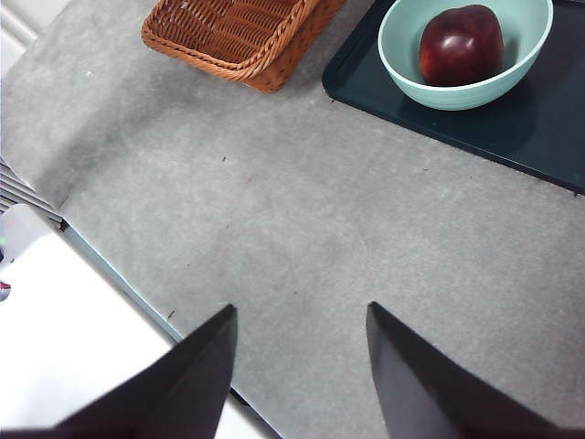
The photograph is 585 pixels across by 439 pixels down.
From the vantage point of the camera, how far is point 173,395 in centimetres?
7.7

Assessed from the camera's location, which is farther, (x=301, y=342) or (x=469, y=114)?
(x=469, y=114)

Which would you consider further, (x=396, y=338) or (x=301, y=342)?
(x=301, y=342)

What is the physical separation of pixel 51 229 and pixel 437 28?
0.45 meters

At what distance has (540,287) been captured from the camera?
0.883 ft

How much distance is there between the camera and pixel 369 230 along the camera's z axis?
0.33 meters

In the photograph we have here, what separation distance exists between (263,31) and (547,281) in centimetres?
37.1

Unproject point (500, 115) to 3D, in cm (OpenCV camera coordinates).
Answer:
(15.7, -8.0, 32.3)

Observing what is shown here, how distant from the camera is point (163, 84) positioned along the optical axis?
502 mm

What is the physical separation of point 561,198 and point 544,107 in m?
0.07

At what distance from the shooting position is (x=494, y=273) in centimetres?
28.2

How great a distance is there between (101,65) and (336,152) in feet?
1.29

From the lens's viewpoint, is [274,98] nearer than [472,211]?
No

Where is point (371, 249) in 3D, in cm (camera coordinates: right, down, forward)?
(5.6, 2.4, 32.1)

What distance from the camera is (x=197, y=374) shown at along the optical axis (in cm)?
8.8

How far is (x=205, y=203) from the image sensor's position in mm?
402

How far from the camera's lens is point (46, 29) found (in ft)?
2.22

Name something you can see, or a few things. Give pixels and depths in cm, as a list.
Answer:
- tray [512, 128]: 31.5 cm
- bowl [457, 91]: 28.3 cm
- plum [462, 44]: 29.3 cm
- basket [242, 37]: 46.9 cm
